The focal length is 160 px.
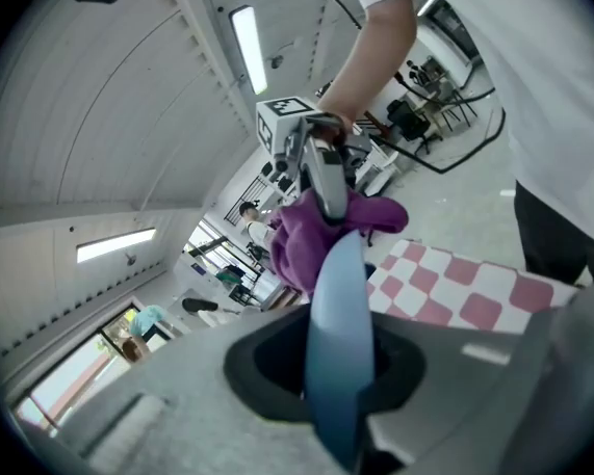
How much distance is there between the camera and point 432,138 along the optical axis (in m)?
1.88

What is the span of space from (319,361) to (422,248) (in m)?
0.53

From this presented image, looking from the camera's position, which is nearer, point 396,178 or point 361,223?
point 361,223

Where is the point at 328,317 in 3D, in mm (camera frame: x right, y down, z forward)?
(18, 49, 89)

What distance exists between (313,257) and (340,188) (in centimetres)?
7.3

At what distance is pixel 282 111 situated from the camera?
0.16 m

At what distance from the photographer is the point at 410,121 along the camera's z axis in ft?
6.39

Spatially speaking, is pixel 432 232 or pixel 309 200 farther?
pixel 432 232

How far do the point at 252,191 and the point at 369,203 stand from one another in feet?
16.19

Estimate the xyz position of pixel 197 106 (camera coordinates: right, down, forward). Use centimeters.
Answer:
(-134.9, -166.9, 149.6)

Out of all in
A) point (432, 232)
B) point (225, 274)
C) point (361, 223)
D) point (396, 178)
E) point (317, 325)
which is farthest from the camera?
point (225, 274)

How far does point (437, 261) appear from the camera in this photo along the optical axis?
35.4 centimetres

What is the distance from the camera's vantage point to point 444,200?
1250 millimetres

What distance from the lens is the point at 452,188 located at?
1207 mm

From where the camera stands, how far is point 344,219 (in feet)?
0.49

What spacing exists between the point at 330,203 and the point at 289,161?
10.3 cm

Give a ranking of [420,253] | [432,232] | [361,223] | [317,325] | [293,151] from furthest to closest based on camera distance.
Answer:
[432,232], [420,253], [293,151], [361,223], [317,325]

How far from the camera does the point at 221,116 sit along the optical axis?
6.530 ft

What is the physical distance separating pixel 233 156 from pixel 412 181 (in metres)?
3.54

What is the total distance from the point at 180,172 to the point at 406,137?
13.085 ft

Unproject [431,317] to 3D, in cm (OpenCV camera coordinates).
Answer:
(33.3, 21.1, 29.3)

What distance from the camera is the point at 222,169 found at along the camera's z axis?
322.2 centimetres

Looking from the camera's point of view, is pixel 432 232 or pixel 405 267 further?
pixel 432 232
